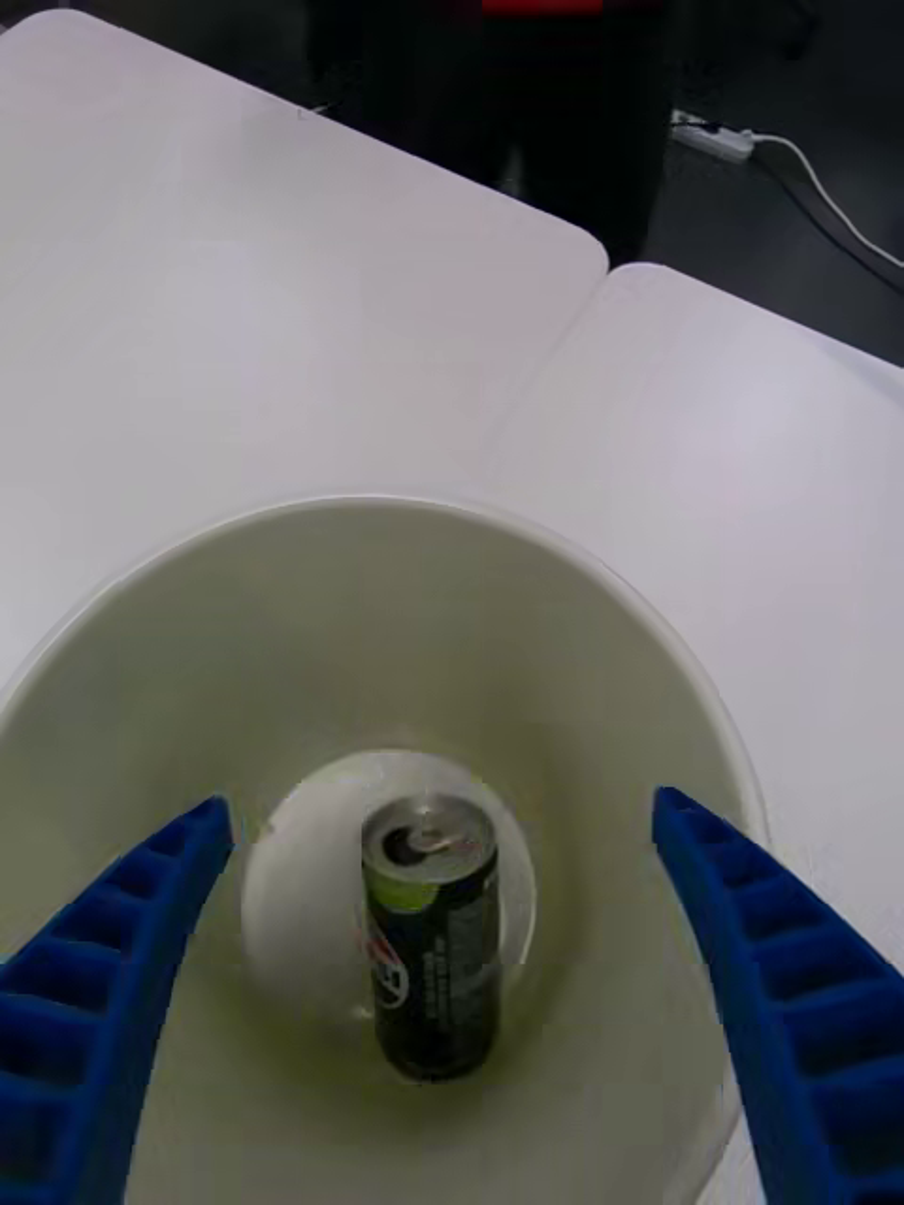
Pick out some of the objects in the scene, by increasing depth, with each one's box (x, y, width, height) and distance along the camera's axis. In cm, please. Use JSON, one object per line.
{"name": "white bucket", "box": [0, 499, 763, 706], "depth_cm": 27.1}
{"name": "black soda can", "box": [362, 795, 139, 286], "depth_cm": 28.1}
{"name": "white power strip", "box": [672, 109, 83, 55], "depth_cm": 188.3}

